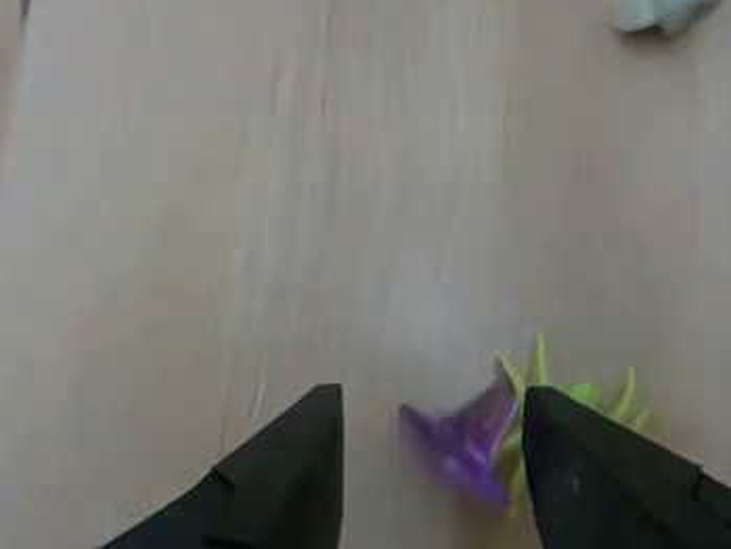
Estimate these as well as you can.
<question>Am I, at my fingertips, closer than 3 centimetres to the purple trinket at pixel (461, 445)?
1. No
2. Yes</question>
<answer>2</answer>
